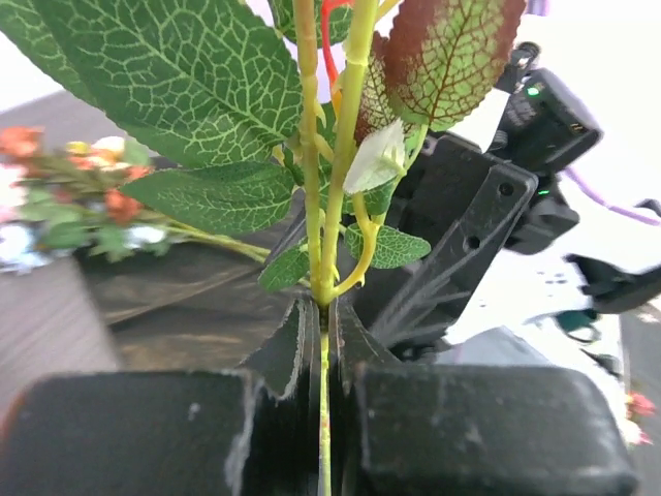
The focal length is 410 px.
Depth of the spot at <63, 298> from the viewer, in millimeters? 527 millimeters
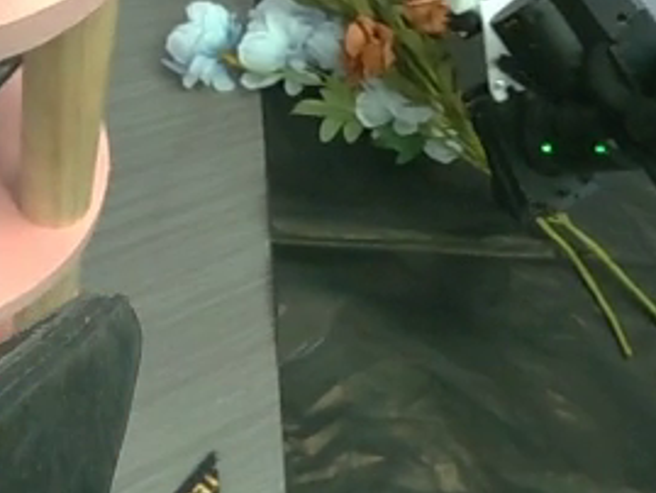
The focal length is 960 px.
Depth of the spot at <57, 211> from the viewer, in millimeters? 419 millimeters
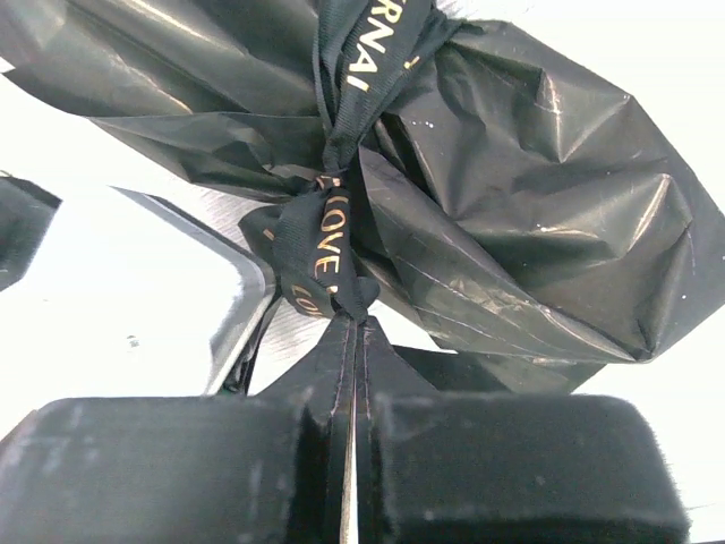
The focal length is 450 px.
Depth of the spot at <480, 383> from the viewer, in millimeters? 194 millimeters
